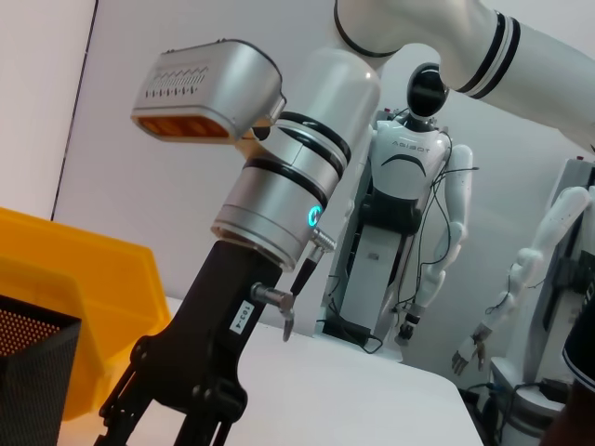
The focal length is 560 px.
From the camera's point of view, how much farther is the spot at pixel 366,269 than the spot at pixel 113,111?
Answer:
around 69.6 inches
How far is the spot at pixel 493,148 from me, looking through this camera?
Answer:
around 107.9 inches
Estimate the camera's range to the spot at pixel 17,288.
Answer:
around 15.4 inches
